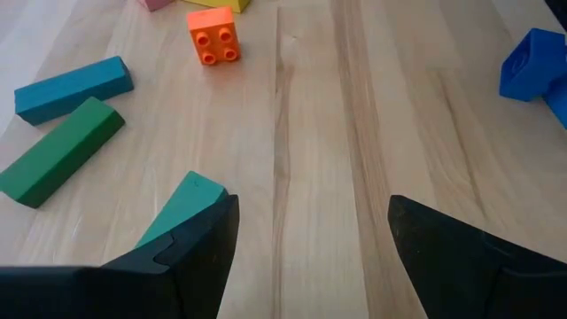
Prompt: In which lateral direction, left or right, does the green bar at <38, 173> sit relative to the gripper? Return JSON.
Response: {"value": "left"}

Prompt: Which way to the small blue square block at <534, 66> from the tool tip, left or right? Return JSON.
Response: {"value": "right"}

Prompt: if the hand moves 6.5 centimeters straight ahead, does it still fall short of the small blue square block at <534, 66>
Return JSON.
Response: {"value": true}

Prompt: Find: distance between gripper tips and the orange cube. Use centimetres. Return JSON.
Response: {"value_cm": 15.8}

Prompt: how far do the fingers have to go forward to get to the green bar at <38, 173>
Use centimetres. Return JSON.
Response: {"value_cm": 5.5}

